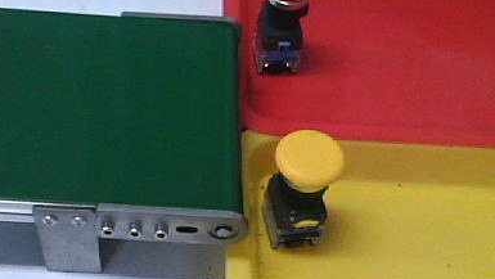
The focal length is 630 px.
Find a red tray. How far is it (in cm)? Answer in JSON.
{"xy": [446, 28], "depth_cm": 52.1}
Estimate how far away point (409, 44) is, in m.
0.509
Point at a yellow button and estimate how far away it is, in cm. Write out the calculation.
Pixel: (309, 156)
Endpoints: (280, 171), (340, 146)
Apparent size = √((340 − 280)² + (171 − 146)²) = 65 px
Actual size ≈ 3.6 cm
Distance = focal length × actual size / apparent size = 630 × 3.6 / 65 = 34.9 cm
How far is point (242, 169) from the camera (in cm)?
35.6
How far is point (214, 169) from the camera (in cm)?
34.7
